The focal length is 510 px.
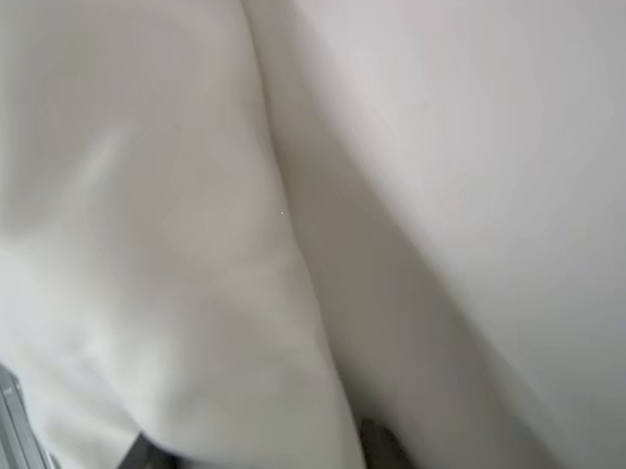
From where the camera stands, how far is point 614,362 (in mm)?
77

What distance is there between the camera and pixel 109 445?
0.308 ft

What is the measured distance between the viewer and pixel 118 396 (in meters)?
0.09

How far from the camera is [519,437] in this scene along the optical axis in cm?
8.8

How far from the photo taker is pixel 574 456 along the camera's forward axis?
84 mm

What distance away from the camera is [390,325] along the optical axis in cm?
9.8
